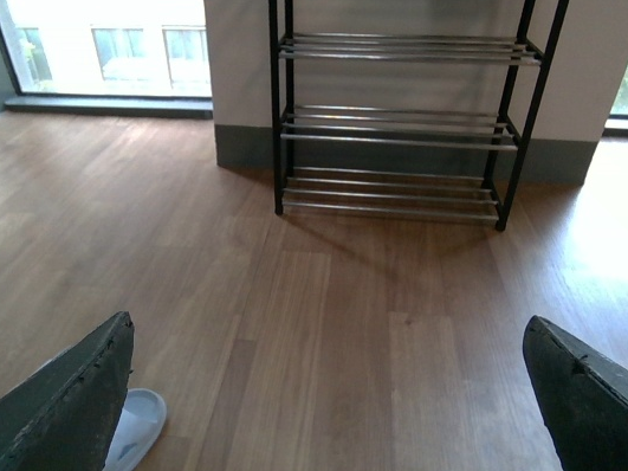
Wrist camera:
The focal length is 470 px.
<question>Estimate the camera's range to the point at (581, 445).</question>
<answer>3.4 inches</answer>
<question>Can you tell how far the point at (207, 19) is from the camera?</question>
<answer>42.4 inches</answer>
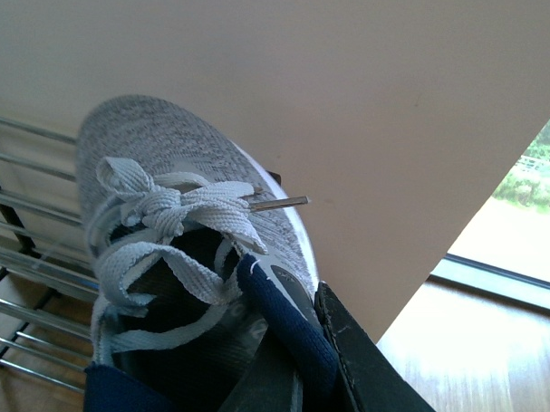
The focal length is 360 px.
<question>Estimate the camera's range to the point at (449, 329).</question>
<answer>40.6 inches</answer>
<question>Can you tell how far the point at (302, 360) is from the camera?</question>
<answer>2.6 inches</answer>
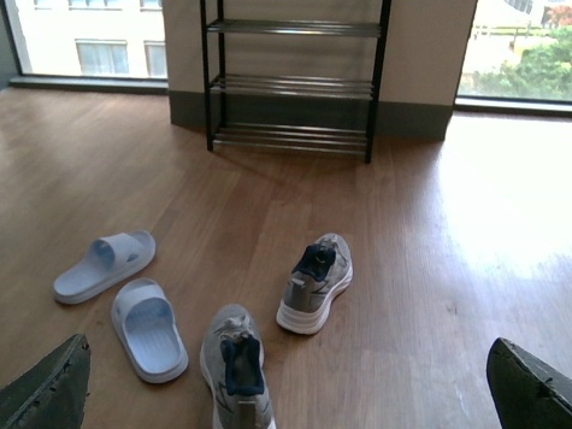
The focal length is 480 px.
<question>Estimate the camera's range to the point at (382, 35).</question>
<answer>55.4 inches</answer>
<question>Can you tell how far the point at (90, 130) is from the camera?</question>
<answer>65.7 inches</answer>
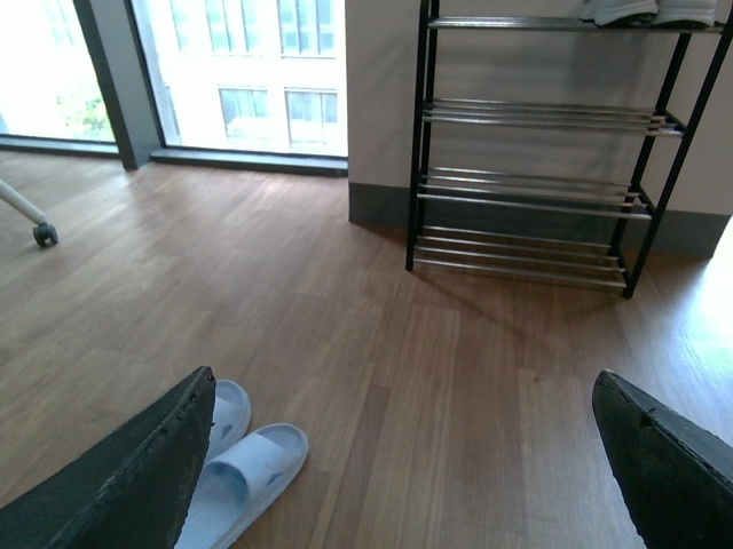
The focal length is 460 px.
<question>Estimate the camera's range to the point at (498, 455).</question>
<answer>26.1 inches</answer>
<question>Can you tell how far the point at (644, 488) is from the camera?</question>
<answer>3.2 inches</answer>
